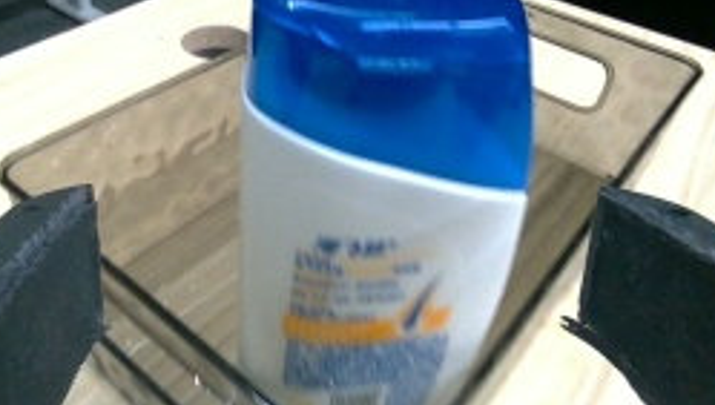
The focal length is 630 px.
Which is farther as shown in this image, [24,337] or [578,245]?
[578,245]

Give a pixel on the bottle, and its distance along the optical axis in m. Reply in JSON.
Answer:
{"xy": [377, 208], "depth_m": 0.106}

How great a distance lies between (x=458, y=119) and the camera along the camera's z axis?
9.8cm

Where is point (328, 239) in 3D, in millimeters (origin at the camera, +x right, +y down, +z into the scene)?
(-5, 7, 111)

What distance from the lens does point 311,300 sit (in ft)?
0.40

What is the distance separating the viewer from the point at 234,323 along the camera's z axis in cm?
24.8

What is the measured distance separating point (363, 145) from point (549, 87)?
0.34 metres

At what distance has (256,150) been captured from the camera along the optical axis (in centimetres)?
10.7

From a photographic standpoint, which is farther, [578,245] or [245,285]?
[578,245]

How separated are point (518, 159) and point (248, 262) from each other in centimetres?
5.6

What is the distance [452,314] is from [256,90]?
0.07 m

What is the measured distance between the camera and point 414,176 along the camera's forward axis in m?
0.10

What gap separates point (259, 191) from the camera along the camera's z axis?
11.2cm

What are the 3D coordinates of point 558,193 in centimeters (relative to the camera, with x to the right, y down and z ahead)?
(10.4, -0.5, 33.9)

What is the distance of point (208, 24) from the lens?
431 mm

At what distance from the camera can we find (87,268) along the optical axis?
9.0cm

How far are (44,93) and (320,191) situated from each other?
1.015 ft

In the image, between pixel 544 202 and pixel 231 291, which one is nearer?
pixel 231 291
